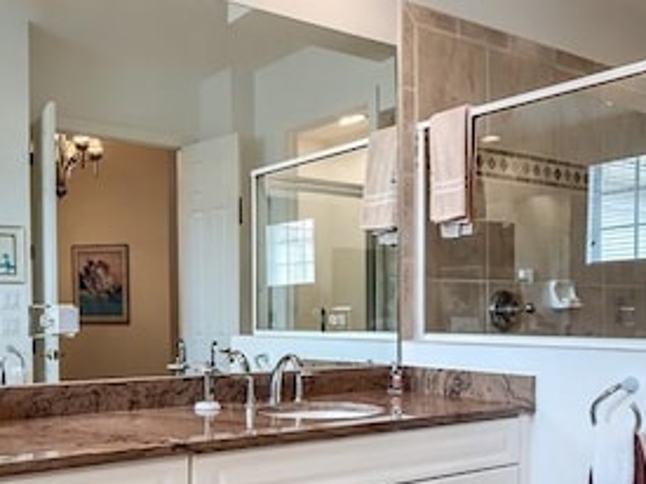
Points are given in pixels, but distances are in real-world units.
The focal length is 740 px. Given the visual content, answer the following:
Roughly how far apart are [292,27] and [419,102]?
0.60m

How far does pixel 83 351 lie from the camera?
6.74 ft

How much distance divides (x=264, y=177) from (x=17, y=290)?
980 mm

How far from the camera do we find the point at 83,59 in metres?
2.15

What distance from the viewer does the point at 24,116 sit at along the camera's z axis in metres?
2.02

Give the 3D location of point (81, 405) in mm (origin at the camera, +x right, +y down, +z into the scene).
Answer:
(-705, 474, 2022)

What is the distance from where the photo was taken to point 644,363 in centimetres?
219

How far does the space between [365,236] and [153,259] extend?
90cm

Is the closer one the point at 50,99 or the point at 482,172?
the point at 50,99

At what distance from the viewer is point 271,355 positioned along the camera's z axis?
8.31ft

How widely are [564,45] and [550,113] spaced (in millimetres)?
1003

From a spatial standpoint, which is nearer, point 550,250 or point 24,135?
point 24,135

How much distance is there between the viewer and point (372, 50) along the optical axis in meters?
2.88

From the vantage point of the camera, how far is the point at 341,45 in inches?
110

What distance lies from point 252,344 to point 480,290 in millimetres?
946

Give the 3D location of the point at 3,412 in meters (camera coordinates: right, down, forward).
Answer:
(-0.87, 0.46, 1.86)

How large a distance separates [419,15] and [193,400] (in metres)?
1.73

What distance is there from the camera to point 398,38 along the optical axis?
116 inches

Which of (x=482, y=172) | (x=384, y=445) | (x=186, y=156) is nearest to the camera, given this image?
(x=384, y=445)

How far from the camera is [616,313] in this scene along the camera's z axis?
261 cm

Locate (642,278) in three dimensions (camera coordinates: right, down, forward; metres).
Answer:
(1.03, 0.13, 2.63)

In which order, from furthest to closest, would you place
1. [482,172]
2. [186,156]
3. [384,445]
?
1. [482,172]
2. [186,156]
3. [384,445]

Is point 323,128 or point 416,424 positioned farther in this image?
point 323,128
